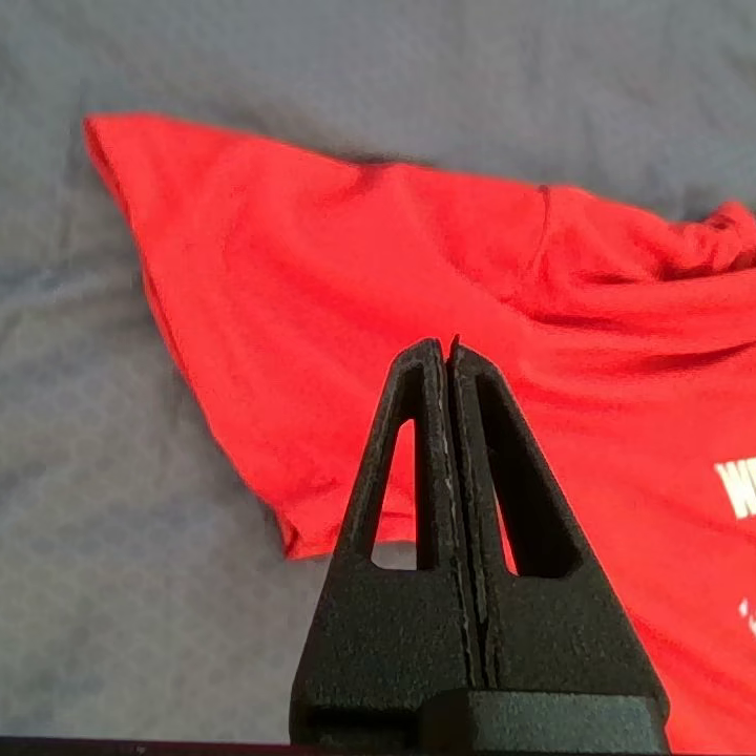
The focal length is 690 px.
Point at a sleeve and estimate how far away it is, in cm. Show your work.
Location: (323, 260)
Edges: (255, 493), (317, 154)
Apparent size = √((317 - 255)² + (493 - 154)²) = 345 px
True size ≈ 11.6 cm
Distance from the camera = focal length × true size / apparent size = 690 × 11.6 / 345 = 23.2 cm
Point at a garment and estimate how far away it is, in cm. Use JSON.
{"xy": [701, 376], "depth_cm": 30.2}
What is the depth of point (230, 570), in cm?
21.7
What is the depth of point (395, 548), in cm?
23.7
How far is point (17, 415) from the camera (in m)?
0.19
